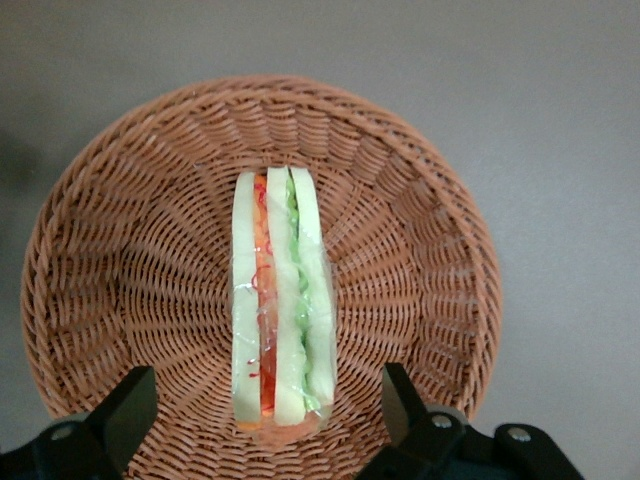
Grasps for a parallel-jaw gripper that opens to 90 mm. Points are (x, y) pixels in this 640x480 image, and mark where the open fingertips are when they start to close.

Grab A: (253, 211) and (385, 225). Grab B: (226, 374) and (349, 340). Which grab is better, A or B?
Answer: B

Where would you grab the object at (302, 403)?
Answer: [[202, 326], [365, 323]]

